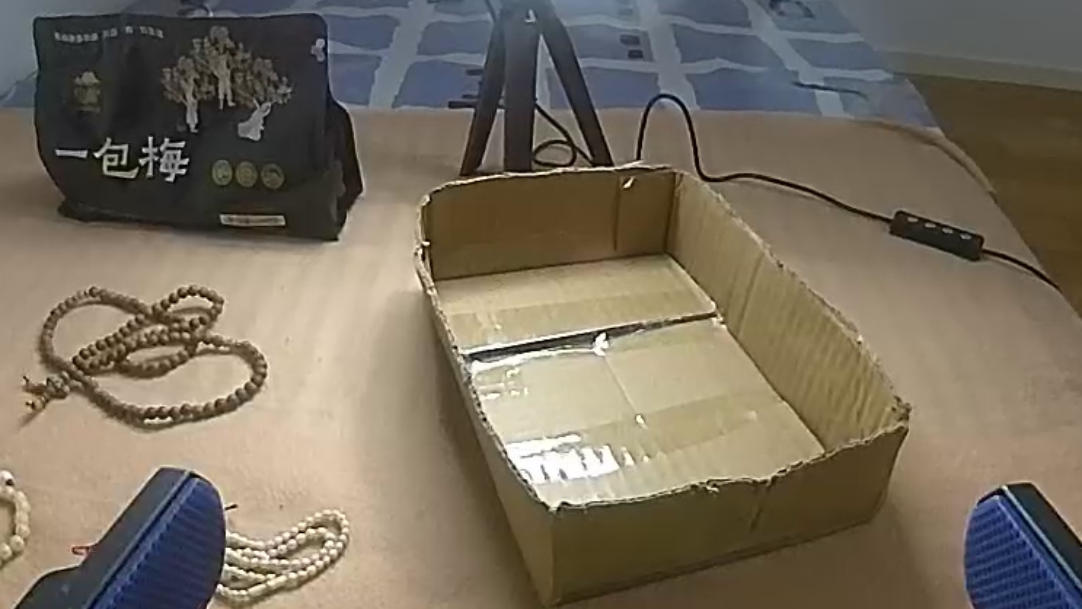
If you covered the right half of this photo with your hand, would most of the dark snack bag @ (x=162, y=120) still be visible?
yes
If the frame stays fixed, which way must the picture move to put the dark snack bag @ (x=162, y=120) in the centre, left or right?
right
